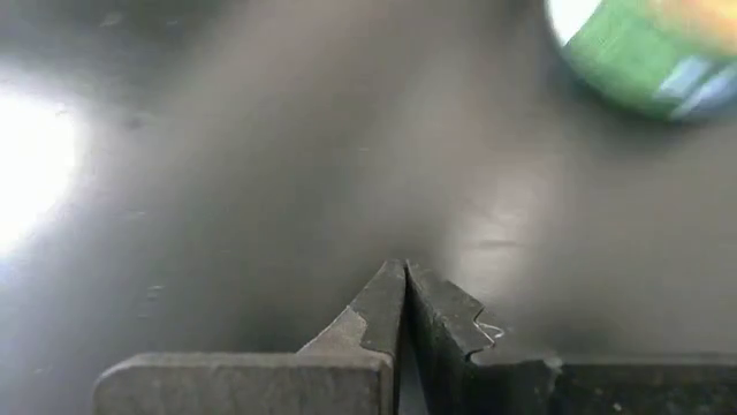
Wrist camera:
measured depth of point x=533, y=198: 112 millimeters
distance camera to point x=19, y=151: 127 millimeters
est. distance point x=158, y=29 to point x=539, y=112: 134 millimeters
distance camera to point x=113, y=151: 125 millimeters
